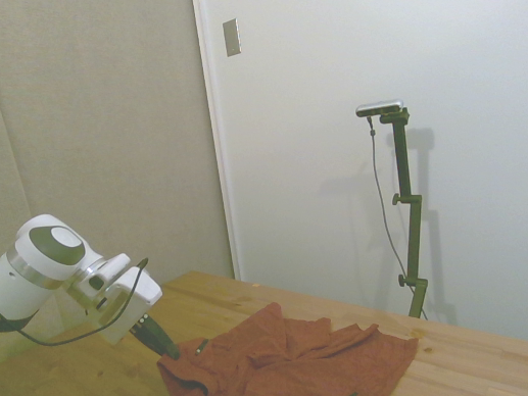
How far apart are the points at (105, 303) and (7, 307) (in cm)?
15.9
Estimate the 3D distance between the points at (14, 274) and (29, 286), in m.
0.027
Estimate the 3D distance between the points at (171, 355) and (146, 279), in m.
0.156
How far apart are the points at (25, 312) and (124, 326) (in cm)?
16.9
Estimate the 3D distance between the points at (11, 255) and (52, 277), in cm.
6.6
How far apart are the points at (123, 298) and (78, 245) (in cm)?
11.8
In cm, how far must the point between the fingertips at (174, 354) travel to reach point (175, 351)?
0.9
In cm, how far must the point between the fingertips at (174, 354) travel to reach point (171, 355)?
1.5
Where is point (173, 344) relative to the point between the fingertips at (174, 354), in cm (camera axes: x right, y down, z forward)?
-0.2, -1.9, -0.2
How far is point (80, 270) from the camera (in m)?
0.686
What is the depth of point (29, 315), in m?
0.630
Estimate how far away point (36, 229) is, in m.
0.615
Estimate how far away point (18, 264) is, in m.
0.590
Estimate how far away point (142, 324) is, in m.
0.713
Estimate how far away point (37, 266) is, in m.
0.593
